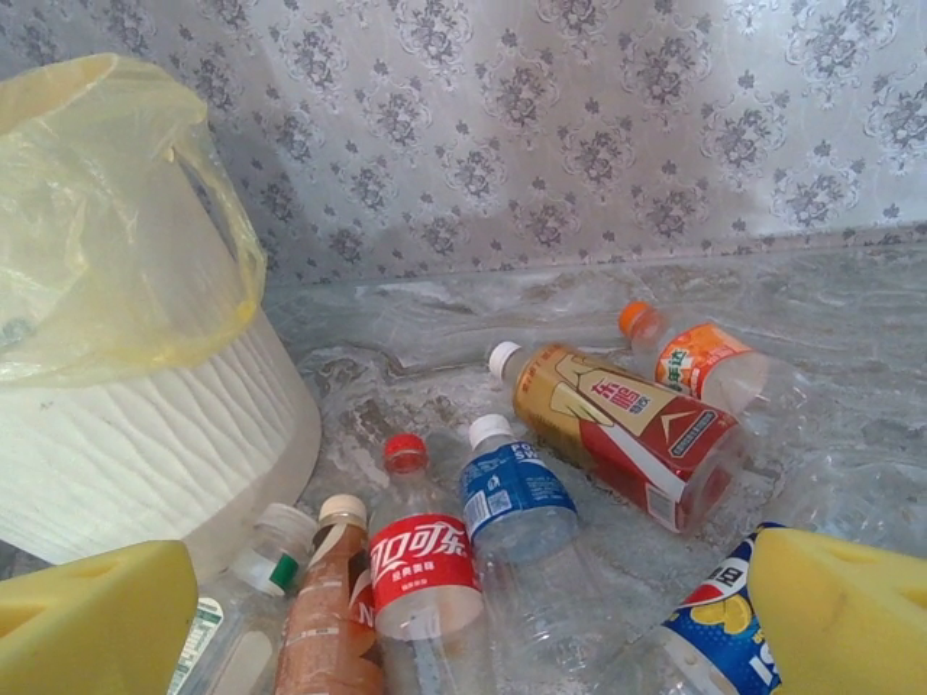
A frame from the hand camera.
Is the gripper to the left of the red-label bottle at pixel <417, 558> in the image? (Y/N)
N.
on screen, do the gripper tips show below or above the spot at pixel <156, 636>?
Above.
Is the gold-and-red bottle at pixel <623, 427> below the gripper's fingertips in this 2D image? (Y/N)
N.
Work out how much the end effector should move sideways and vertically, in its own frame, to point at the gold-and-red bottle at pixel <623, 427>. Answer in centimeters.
Right 9.2 cm, then down 11.2 cm.
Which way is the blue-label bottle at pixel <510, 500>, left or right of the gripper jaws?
Right.
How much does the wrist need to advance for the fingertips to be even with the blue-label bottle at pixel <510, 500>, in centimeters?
About 18.3 cm.
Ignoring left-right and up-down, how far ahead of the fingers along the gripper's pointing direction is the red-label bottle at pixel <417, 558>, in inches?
About 6.4 in.
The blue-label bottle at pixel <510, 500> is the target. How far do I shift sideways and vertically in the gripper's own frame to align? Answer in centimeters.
Right 2.5 cm, then down 14.2 cm.
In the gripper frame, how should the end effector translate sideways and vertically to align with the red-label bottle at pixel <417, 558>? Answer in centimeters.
Left 2.7 cm, then down 16.5 cm.
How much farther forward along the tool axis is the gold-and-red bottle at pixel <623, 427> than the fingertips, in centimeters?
About 21.0 cm.
